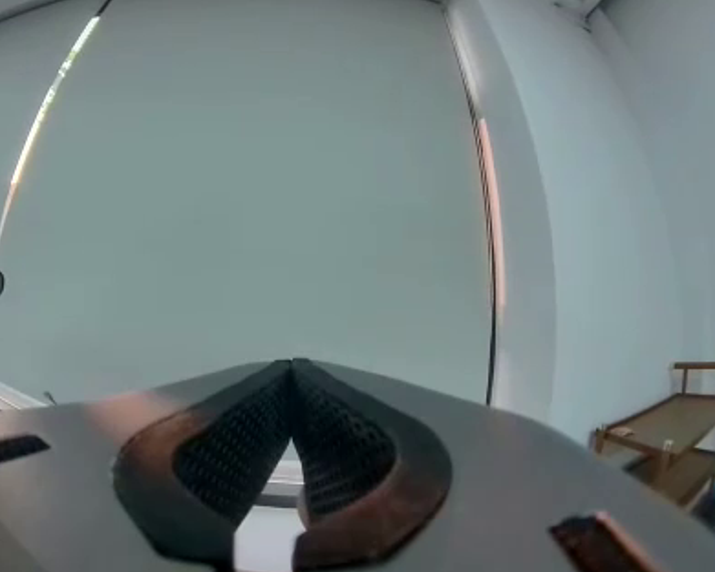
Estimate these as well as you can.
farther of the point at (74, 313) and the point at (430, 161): The point at (430, 161).
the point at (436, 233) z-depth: 0.884m.
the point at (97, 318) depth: 0.589m.
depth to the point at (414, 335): 0.850m.
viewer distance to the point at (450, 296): 0.890m.
